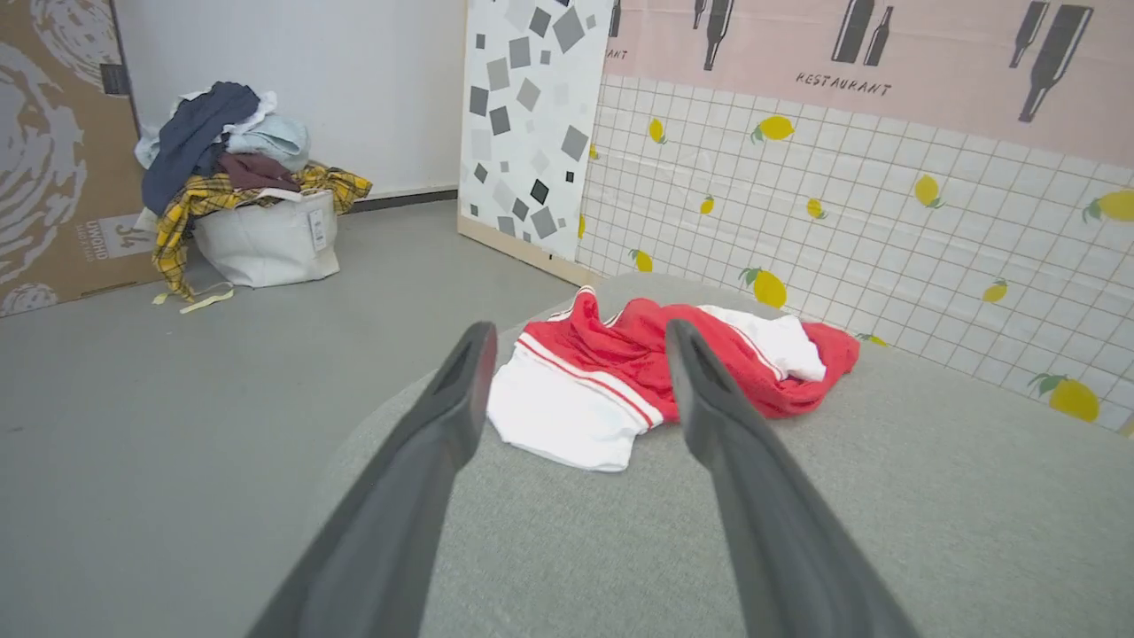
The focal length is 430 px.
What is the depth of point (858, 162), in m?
0.868
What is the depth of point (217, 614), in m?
0.512
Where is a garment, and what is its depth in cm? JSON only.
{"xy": [253, 171], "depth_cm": 101.6}
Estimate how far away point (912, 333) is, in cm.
89.7
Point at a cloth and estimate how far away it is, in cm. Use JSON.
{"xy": [222, 107], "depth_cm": 100.3}
